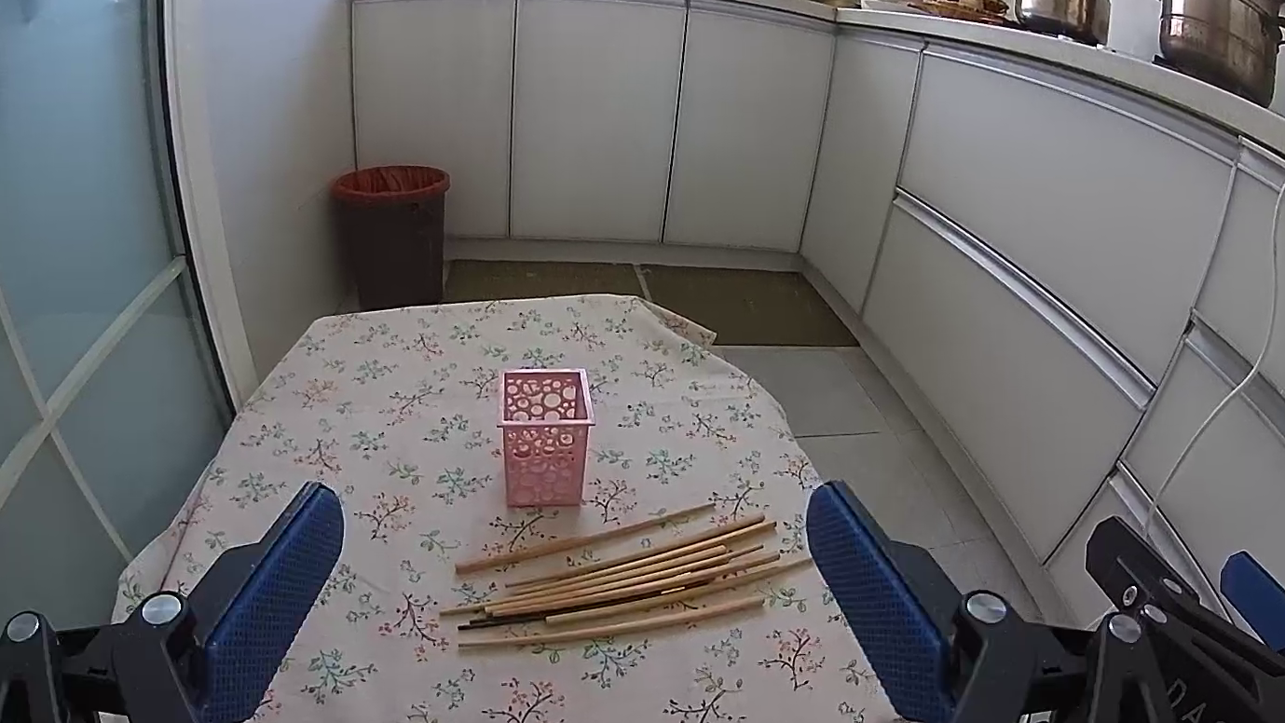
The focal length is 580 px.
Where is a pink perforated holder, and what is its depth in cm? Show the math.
Pixel: (543, 403)
Endpoints: (547, 370), (547, 505)
Size in the image = 505 - 370 = 135 px
Real size: about 12.0 cm
Depth = focal length * real size / size in the image = 580 * 12.0 / 135 = 51.6 cm
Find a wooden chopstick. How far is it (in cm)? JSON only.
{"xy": [611, 534], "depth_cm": 47.2}
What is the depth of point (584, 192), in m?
1.44
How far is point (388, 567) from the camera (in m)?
0.42
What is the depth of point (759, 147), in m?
1.39
